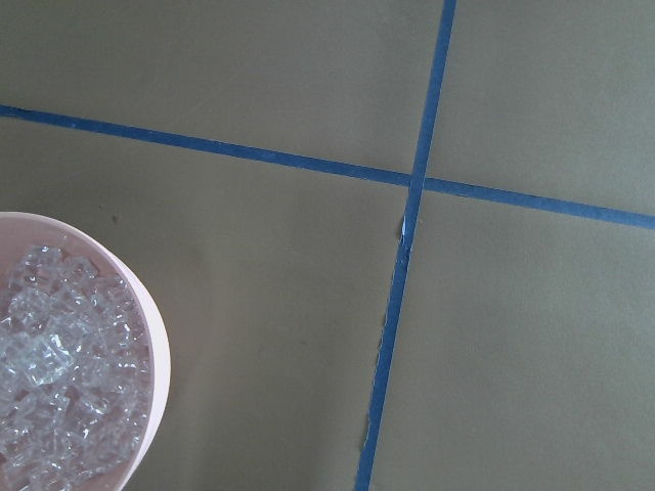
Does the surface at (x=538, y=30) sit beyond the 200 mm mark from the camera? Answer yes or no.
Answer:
Yes.
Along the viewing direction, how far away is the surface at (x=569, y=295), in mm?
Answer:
Close to 354 mm.
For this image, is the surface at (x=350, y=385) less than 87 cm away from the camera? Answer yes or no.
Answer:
Yes.
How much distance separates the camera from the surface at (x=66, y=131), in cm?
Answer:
Roughly 39.7 cm from the viewpoint.
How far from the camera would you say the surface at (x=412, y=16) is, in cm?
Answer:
Depth: 39.4 cm.
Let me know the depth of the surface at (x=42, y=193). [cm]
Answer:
The depth is 39.0 cm.
